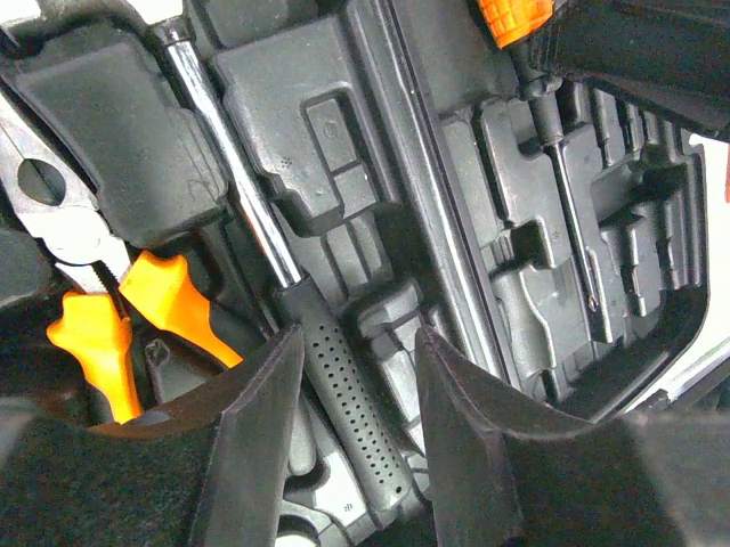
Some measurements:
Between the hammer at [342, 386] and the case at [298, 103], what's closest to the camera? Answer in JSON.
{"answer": "case"}
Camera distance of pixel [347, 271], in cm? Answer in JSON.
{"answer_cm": 16.8}
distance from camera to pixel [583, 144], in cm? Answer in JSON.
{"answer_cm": 19.2}
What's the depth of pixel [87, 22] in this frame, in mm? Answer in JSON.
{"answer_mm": 109}
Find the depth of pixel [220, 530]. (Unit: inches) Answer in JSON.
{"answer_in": 2.8}
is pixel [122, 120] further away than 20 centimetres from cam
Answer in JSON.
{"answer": false}
